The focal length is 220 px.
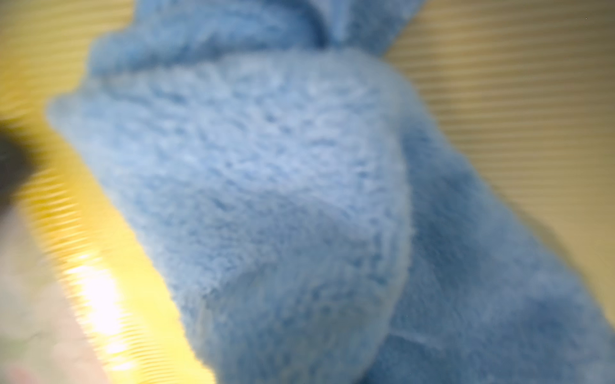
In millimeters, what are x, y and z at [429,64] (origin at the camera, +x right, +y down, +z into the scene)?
(39, -40, 70)

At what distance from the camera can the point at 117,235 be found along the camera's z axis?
0.096m

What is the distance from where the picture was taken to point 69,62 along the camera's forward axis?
0.252 ft

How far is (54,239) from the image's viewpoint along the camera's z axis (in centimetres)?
10.1

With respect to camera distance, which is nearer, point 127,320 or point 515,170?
point 515,170

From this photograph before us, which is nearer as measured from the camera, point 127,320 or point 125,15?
point 125,15

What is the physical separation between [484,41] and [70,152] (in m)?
0.152

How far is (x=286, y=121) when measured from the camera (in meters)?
0.075

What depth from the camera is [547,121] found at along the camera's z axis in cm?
6.9

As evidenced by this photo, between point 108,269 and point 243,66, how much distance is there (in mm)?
110

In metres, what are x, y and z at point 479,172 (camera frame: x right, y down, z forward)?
(0.062, -0.008, 0.078)

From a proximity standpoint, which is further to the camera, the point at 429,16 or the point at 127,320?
the point at 127,320

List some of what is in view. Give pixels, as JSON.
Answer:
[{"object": "fluffy blue cloth", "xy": [265, 182]}]

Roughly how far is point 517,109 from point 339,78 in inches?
2.26

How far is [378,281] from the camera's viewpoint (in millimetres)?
88

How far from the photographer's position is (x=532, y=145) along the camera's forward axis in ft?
0.234

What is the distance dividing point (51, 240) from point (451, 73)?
17.9 cm

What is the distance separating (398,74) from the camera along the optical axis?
74 mm
